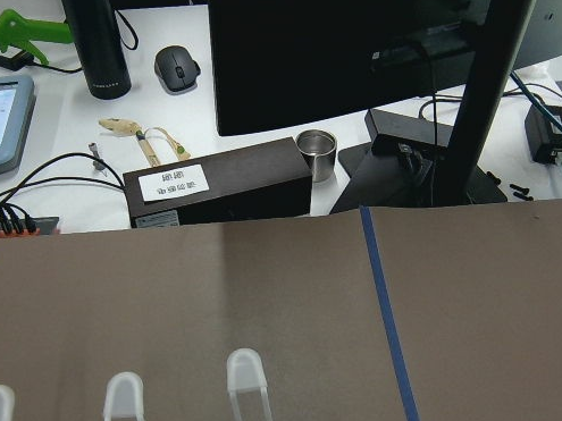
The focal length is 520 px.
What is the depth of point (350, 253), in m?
0.53
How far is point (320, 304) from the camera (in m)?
0.49
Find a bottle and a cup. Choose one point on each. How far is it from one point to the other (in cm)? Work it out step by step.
Bottle: at (90, 14), depth ≈ 76.3 cm
Cup: at (317, 144), depth ≈ 72.5 cm
Difference in the image plane ≈ 38.2 cm
Depth difference = 76.3 − 72.5 = 3.8 cm
Total distance = √(difference in the image plane² + depth difference²) = √(38.2² + 3.8²) = 38.4 cm
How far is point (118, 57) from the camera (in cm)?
83.4
